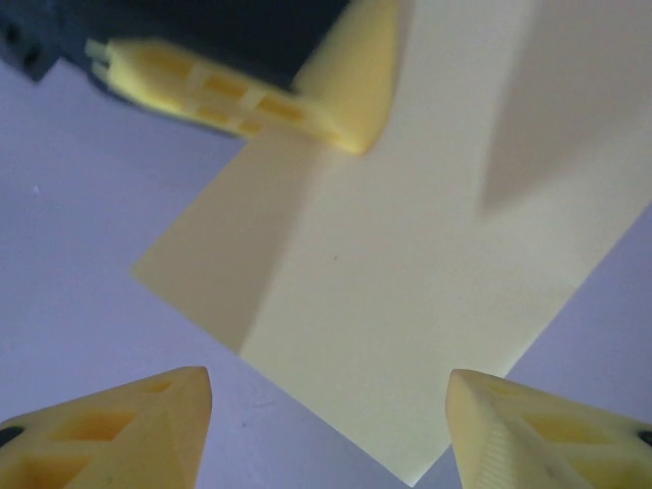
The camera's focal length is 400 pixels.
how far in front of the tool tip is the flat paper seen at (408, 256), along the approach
I'd say 5.2 cm.
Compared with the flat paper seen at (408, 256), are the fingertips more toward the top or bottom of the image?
The fingertips are nearer the bottom of the image than the flat paper seen at (408, 256).
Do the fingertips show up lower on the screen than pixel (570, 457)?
No.
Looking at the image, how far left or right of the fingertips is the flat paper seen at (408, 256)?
Looks like 2.7 cm to the right.
